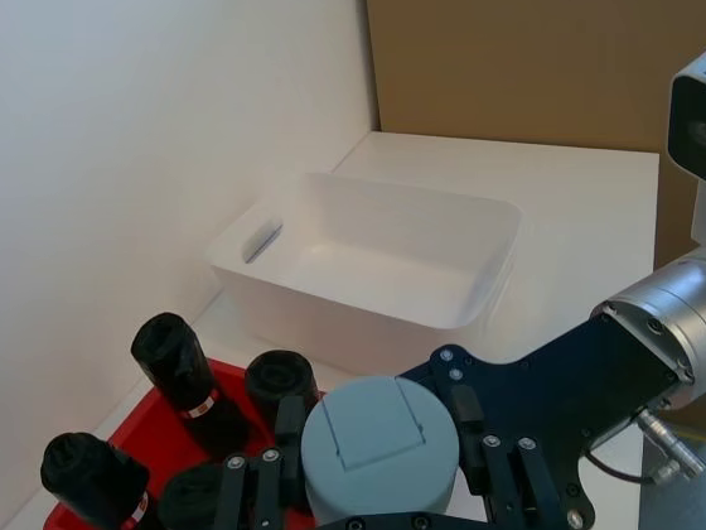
Which is the closer of the two, pixel <274, 309> or pixel <64, 152>?
I'd say pixel <64, 152>.
What's the distance between pixel <281, 134> and the white box at <368, 312>?
Around 39.6 cm.
Is the camera closer to pixel <445, 136> than to pixel <424, 515>?
no
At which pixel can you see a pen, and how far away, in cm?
I'd need a view that shows the pen, and this one doesn't.
